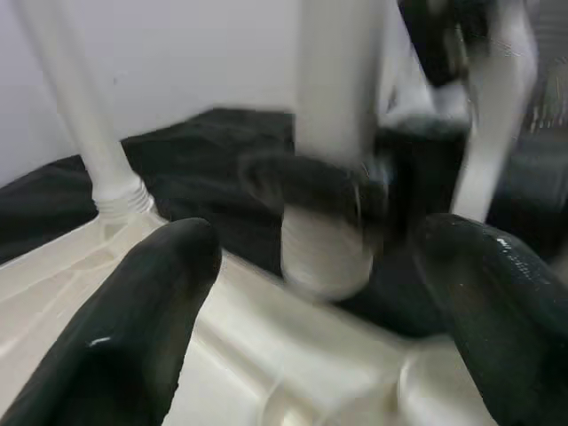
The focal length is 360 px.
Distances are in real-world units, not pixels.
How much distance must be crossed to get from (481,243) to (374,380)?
142 millimetres

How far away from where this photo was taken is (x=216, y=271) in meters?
0.10

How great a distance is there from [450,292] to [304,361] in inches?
5.61

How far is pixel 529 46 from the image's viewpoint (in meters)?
0.09

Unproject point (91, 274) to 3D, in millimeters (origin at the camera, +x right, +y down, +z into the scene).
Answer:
(-163, 54, 302)

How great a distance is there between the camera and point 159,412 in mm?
66

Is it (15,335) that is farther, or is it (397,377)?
(15,335)

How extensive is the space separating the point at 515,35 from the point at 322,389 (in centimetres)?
17.5

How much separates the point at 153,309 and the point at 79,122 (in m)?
0.29

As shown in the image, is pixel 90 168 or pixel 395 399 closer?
pixel 395 399

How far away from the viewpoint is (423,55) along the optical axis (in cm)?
9.9

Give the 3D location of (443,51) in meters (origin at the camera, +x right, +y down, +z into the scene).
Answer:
(0.043, -0.043, 0.096)

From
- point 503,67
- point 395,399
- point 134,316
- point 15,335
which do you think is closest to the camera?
point 134,316

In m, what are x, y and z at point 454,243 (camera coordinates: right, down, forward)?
(0.038, 0.007, 0.081)

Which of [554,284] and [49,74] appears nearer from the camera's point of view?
[554,284]

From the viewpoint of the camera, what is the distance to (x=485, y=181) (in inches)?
4.03

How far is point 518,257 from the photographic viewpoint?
0.07 meters

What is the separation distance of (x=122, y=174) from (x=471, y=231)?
1.004 feet

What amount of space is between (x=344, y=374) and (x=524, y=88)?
0.16 metres

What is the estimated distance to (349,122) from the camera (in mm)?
139

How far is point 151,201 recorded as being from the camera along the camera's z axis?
0.34m

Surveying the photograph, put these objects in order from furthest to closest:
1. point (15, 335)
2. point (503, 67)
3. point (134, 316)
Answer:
point (15, 335)
point (503, 67)
point (134, 316)

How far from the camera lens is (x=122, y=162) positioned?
1.051ft
